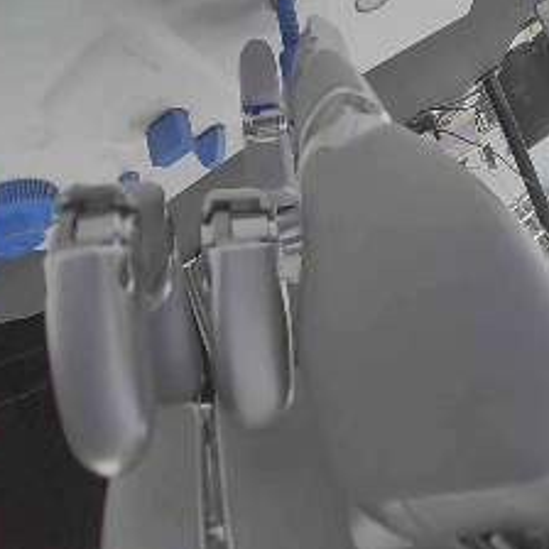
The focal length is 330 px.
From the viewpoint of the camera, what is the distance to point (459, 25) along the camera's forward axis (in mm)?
214

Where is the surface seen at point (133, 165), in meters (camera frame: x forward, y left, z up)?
(0.205, 0.092, 0.049)

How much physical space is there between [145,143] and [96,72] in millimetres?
68

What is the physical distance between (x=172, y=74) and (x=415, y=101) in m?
0.383

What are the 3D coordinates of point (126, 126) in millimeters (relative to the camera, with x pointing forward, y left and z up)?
(158, 78, 54)

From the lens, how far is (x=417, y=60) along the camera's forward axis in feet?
0.840

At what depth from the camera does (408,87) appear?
0.321 metres

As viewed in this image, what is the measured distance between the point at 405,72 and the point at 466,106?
1.219ft

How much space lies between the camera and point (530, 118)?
949 mm

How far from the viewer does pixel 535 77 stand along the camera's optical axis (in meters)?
0.899

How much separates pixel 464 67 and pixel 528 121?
0.986m

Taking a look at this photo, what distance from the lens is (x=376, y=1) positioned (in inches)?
5.40

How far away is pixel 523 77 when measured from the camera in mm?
938

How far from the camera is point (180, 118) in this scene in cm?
16.2

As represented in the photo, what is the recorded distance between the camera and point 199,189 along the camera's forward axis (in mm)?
345

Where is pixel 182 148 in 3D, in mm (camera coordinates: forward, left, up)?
(166, 49, 48)
